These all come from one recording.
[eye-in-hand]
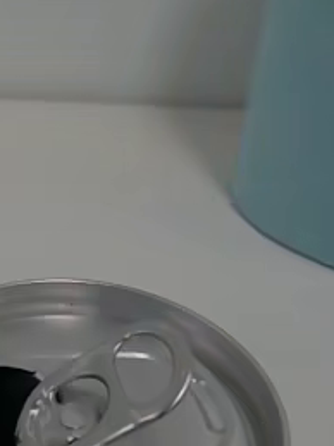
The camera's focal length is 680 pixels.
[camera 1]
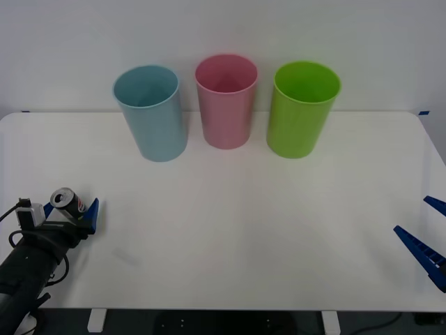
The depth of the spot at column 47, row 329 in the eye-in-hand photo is 0.096m.
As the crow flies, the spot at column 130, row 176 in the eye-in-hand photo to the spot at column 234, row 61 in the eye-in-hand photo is 0.136m.
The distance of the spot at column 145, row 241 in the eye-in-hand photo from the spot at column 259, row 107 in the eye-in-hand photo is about 0.081m.
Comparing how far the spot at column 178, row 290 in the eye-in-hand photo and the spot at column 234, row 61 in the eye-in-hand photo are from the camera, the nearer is the spot at column 178, row 290 in the eye-in-hand photo.
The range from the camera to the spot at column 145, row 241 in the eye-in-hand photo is 0.320m.
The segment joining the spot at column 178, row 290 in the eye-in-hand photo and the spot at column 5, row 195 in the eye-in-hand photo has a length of 0.110m.
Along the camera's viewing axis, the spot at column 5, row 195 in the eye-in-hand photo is 0.342m out.
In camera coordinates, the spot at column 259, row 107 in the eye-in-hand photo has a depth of 0.332m.
